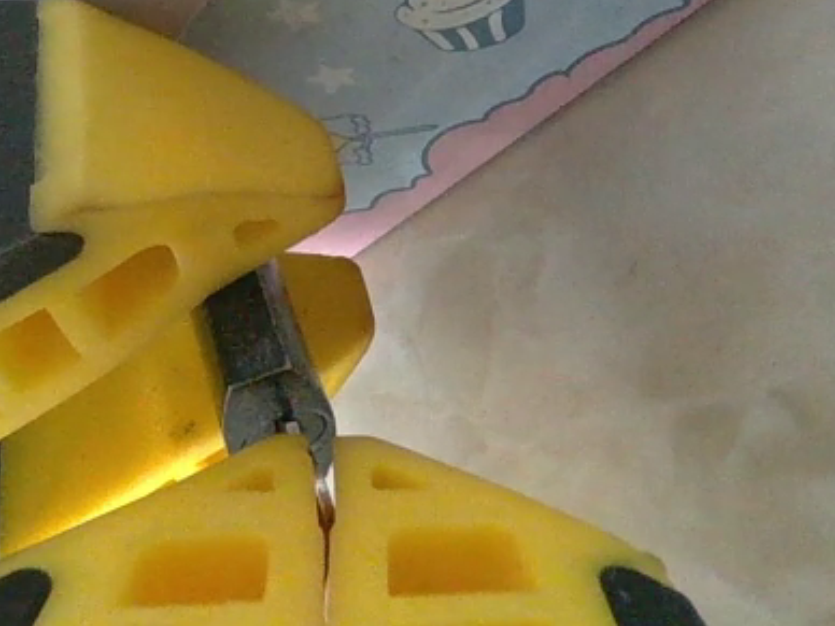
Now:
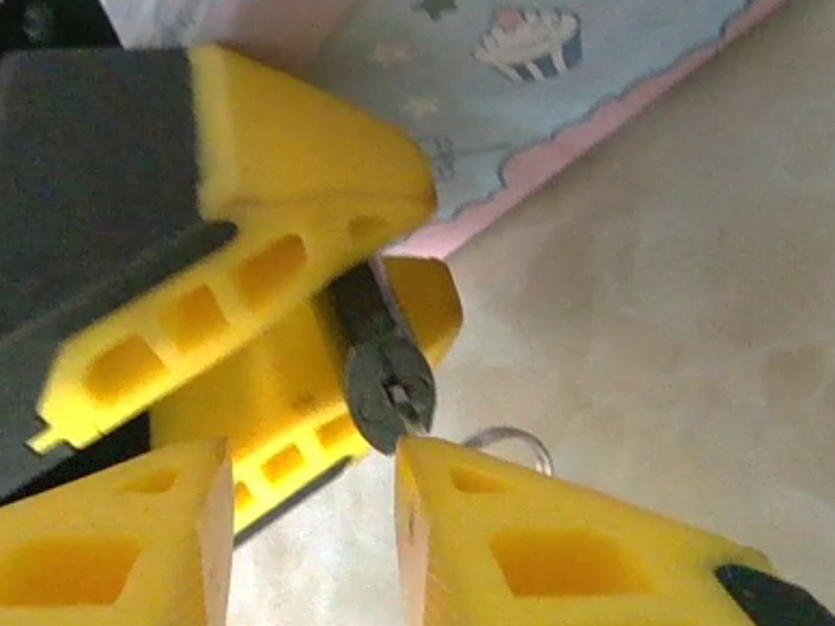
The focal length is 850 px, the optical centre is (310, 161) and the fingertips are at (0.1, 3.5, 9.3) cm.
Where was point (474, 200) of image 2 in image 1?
[393, 189]
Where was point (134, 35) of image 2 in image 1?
out of view
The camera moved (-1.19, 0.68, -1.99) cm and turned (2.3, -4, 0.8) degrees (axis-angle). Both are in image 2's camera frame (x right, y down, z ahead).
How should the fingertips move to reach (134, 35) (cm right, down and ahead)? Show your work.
In image 1: out of view, so can't triangulate
Estimated depth ≈ 19.7 cm
Right of the camera = (x - centre x) · depth / focal length = (134 - 310) · 19.7 / 850 = -4.1 cm
Down from the camera = (y - centre y) · depth / focal length = (35 - 161) · 19.7 / 850 = -2.9 cm
From the fingertips = (right, down, depth) - fingertips = (-4.1, -2.9, 19.7) - (0.1, 3.5, 9.3) = (-4.2, -6.4, 10.4) cm
Between the fingers? no
